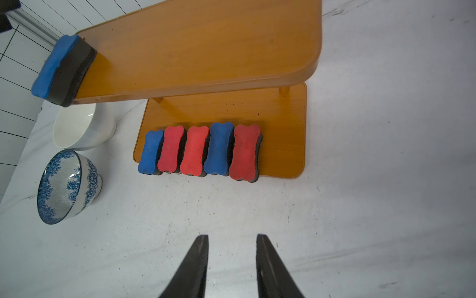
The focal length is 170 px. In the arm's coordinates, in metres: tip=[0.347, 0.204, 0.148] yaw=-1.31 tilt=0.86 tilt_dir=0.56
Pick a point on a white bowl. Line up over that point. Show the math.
White bowl: pixel (93, 132)
Spot straight below the gripper: (266, 228)
Error right in the picture ≈ -0.302 m
Error up in the picture ≈ 0.144 m
Picture right, in the arm's axes = (cos(yaw), sin(yaw)) = (cos(-1.31), sin(-1.31)) = (0.258, -0.966)
Picture up, in the arm's axes = (-sin(yaw), cos(yaw)) = (0.966, 0.258)
Move = error right × picture right + error up × picture up = -0.302 × (0.258, -0.966) + 0.144 × (0.966, 0.258) = (0.061, 0.329) m
Goal = tip + move = (0.347, 0.204) + (0.061, 0.329) = (0.408, 0.533) m
Length of the move = √(0.061² + 0.329²) = 0.335 m
Already lined up (within 0.02 m)? 0.335 ≥ 0.02, so no
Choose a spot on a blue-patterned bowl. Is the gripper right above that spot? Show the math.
Blue-patterned bowl: pixel (72, 181)
Spot straight below the gripper: (266, 228)
Error right in the picture ≈ -0.386 m
Error up in the picture ≈ 0.069 m
Picture right, in the arm's axes = (cos(yaw), sin(yaw)) = (cos(-1.31), sin(-1.31)) = (0.258, -0.966)
Picture up, in the arm's axes = (-sin(yaw), cos(yaw)) = (0.966, 0.258)
Move = error right × picture right + error up × picture up = -0.386 × (0.258, -0.966) + 0.069 × (0.966, 0.258) = (-0.033, 0.391) m
Goal = tip + move = (0.347, 0.204) + (-0.033, 0.391) = (0.314, 0.595) m
Length of the move = √((-0.033)² + 0.391²) = 0.392 m
Lined up (within 0.02 m)? 0.392 ≥ 0.02, so no
